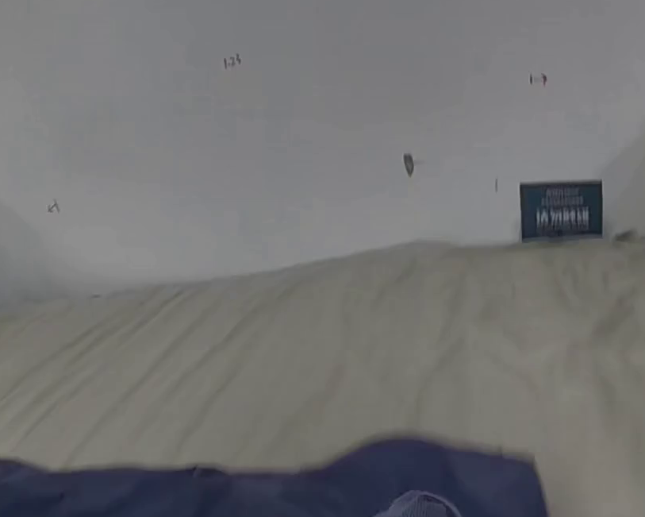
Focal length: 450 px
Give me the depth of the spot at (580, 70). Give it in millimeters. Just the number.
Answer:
753
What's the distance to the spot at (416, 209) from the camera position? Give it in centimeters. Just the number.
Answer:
93.2
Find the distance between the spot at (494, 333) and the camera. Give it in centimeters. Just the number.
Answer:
51.5
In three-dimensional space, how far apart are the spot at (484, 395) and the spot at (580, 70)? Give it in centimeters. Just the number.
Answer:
70.8
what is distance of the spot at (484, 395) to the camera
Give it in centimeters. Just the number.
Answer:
41.0
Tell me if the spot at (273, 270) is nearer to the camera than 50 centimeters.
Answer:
no
